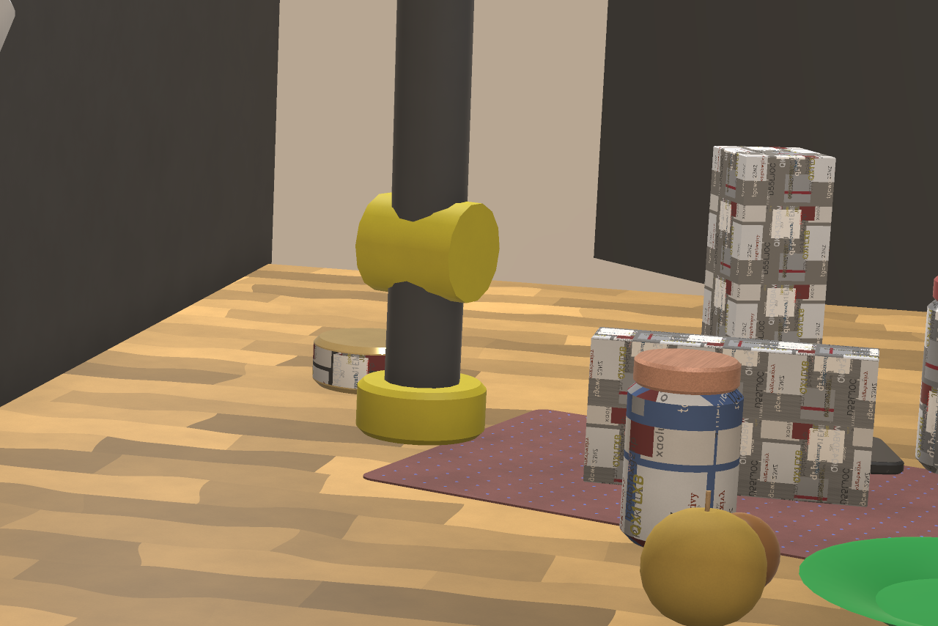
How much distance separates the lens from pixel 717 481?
4.031 feet

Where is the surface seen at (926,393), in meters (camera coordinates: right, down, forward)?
(0.295, 0.052, 1.447)

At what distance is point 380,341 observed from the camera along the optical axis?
1.633 meters

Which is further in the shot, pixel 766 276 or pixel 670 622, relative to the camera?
pixel 766 276

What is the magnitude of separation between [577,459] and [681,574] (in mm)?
363

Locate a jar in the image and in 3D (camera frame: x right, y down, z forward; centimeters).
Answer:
[680, 437], at (11.5, 6.7, 121.9)

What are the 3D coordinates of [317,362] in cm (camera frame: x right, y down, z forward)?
(-11.0, 3.6, 163.0)

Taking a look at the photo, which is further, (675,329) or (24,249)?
(675,329)

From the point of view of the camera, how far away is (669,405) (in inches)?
47.96

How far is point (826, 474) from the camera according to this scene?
1357 mm

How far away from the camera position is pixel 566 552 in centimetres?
123.3

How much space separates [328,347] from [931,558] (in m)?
0.548

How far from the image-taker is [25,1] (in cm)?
151.1

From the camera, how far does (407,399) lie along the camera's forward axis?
4.771ft

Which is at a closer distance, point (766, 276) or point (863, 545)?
point (863, 545)

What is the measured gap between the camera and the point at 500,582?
3.843 ft

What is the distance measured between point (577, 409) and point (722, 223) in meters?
0.179

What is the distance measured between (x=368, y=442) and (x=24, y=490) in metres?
0.252
